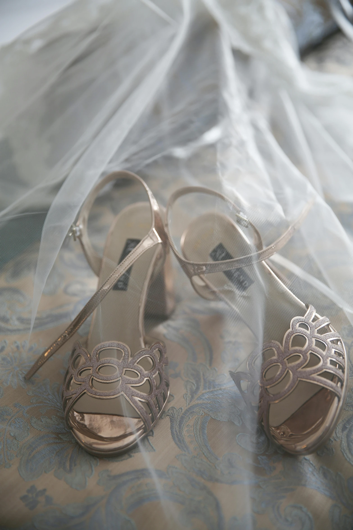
### depth from camera for the slingback strap at 116,273
In centimetres, please. Digits only.
32.4

### What's the z-distance of the silver high heel sandal at 116,332 from the camera (centimetres)? Digits only.
34.5

### Calculate the distance from the silver high heel sandal at 116,332 to the slingback strap at 116,273. In centimetres, please. Digits only.
5.4

### From this vantage point, how far off is the shoe insole at 120,317 (centimetres)? Digits only.
34.9

### does the camera sit more than 20 centimetres from the black label inside shoe at 127,273
yes

### Under 100 centimetres from the camera, the spot at pixel 177,138?
yes

